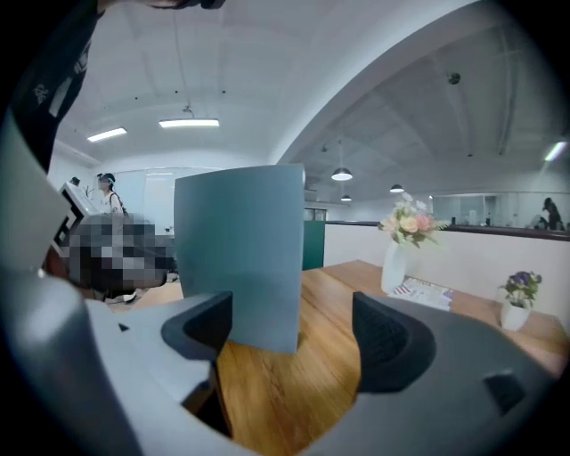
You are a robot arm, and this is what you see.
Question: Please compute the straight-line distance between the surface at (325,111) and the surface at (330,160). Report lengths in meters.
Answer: 3.571

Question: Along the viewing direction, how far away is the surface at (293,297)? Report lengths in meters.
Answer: 0.182

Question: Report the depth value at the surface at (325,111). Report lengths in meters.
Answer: 1.130

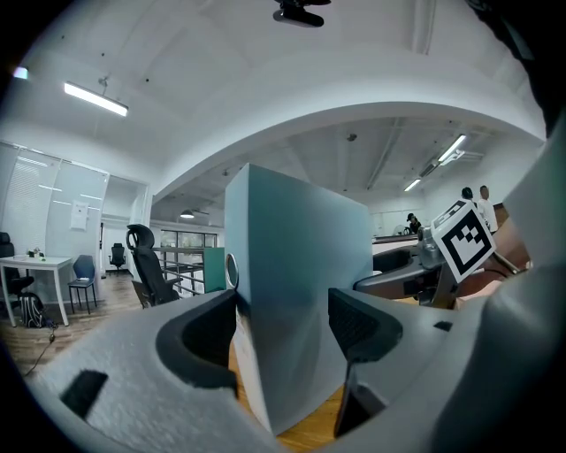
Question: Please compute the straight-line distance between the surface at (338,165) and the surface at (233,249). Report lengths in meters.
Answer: 4.717

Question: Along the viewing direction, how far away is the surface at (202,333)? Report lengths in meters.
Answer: 0.051

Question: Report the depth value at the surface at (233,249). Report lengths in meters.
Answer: 0.098

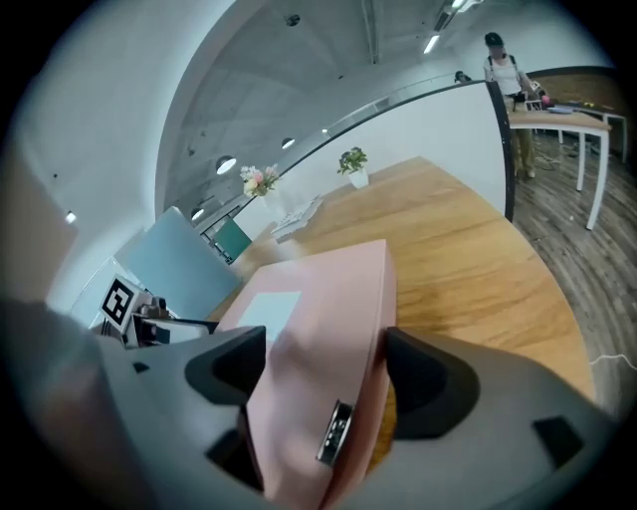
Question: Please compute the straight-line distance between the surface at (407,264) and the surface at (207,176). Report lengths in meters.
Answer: 6.230

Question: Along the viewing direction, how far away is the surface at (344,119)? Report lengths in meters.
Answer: 4.264

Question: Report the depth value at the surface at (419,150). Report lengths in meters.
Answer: 0.516

